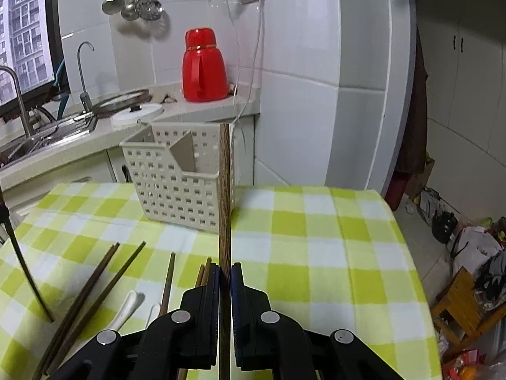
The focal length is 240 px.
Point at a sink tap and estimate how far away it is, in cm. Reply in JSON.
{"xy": [84, 97], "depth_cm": 74.5}
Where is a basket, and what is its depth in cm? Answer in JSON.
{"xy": [174, 159], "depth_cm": 29.3}
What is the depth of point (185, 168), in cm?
35.6
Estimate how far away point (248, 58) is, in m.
0.601
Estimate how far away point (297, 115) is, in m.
0.513
